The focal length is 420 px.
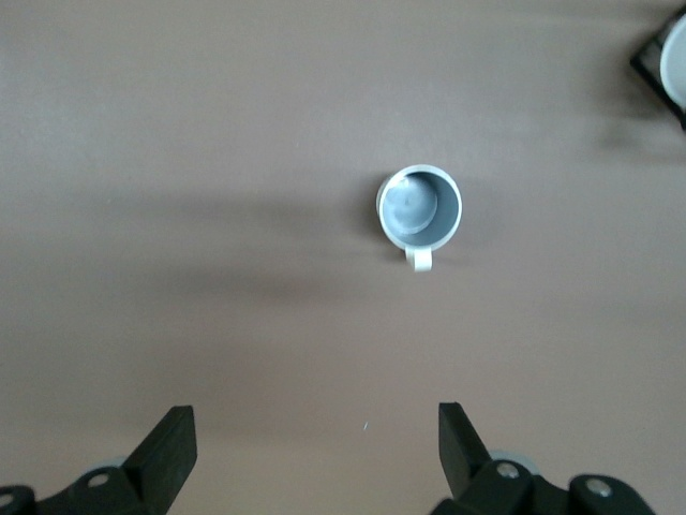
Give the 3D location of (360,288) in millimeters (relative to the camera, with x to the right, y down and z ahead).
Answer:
(19, 36, 518)

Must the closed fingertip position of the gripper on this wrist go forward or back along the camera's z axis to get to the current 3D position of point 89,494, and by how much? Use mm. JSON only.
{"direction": "back", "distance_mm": 66}

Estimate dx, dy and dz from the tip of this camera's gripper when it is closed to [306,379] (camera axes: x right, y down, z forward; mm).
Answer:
(-42, 98, 383)

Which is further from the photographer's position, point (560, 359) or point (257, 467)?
point (257, 467)

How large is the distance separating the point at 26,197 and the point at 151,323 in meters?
0.212

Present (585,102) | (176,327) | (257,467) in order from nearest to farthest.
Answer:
(585,102) < (176,327) < (257,467)

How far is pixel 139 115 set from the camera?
0.477 meters

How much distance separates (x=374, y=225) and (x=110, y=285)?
1.121 ft

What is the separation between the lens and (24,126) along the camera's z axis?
0.481 m

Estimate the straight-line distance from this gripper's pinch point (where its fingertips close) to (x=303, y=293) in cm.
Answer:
36.0

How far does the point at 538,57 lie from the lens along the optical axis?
456 mm

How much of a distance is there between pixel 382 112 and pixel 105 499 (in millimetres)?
448

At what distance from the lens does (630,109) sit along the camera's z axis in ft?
1.528

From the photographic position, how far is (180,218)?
1.650 feet

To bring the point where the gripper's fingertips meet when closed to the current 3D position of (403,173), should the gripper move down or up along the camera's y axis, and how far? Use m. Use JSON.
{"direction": "up", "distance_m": 0.149}

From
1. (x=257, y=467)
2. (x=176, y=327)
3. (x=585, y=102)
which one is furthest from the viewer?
(x=257, y=467)

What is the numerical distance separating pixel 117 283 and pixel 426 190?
40.0 cm

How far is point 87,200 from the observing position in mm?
500

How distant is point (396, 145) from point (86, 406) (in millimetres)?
536

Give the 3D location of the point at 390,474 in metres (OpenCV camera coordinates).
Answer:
(0.063, 0.301, 0.577)

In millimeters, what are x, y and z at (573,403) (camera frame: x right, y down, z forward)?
(304, 193, 548)

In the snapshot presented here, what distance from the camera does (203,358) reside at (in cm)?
54.3

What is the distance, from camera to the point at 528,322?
52.4 cm

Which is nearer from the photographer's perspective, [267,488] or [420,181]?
[420,181]

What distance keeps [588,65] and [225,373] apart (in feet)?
1.875

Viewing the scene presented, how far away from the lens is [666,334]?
0.524 meters

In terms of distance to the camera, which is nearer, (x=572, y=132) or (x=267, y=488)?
(x=572, y=132)
